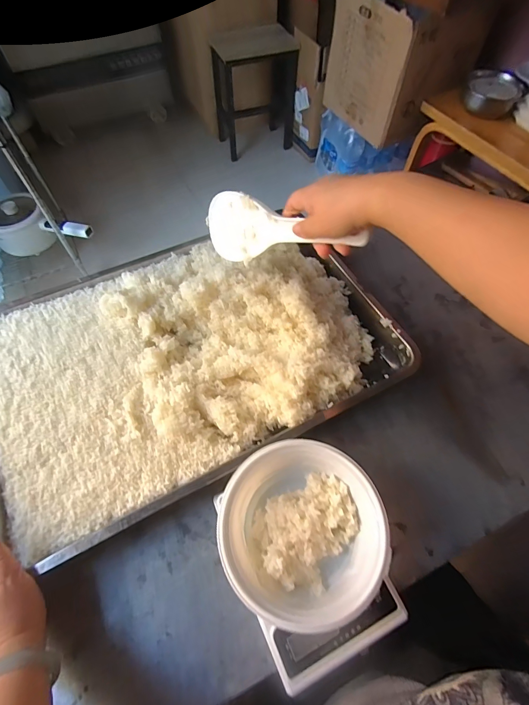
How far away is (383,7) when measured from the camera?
989mm

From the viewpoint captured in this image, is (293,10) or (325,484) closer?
(325,484)

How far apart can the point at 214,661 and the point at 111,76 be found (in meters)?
2.233

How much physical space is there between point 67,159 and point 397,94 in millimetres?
1548

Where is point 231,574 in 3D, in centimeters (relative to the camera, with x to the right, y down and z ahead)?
(-3.2, 21.2, 33.0)

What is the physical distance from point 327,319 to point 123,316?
1.009 feet

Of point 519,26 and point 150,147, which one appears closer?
point 519,26

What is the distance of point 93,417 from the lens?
0.459m

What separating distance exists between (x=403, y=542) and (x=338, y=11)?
1508 millimetres

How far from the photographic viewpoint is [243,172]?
1.849 m

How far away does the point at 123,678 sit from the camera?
367mm

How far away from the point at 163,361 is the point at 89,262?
109.3 cm

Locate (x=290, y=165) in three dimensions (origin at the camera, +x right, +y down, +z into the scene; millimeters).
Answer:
(135, -964, 1784)

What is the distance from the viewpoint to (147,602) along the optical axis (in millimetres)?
397

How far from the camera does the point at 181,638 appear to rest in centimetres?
38.2

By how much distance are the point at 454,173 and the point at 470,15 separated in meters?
0.485

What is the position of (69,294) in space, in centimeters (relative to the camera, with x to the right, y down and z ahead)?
(-31.3, -9.2, 55.4)

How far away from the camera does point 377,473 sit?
46.5 centimetres

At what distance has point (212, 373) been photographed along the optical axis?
1.596 feet

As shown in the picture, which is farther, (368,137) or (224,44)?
(224,44)

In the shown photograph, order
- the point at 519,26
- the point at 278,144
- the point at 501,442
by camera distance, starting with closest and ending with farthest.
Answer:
the point at 501,442 < the point at 519,26 < the point at 278,144

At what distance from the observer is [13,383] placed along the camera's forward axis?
47.6 cm

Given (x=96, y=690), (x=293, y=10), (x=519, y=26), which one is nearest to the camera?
(x=96, y=690)
